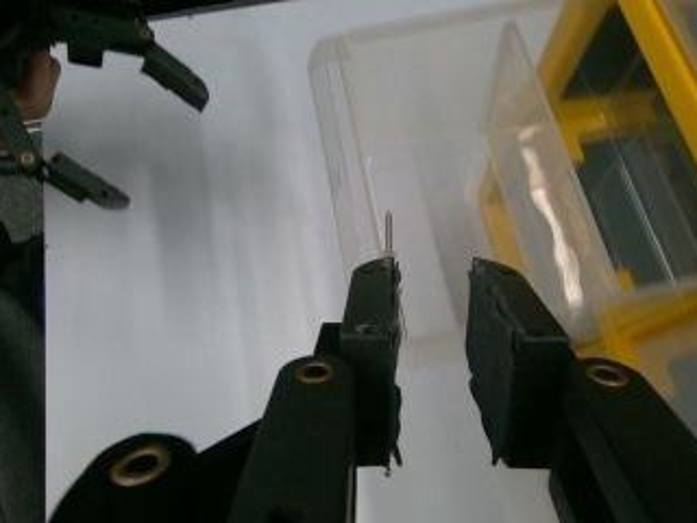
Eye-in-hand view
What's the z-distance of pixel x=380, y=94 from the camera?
About 20.1 cm.
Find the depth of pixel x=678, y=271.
About 20.6 cm.
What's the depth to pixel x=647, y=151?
About 22.3 cm.
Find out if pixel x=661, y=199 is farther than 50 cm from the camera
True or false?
False.
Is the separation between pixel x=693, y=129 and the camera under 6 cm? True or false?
False.
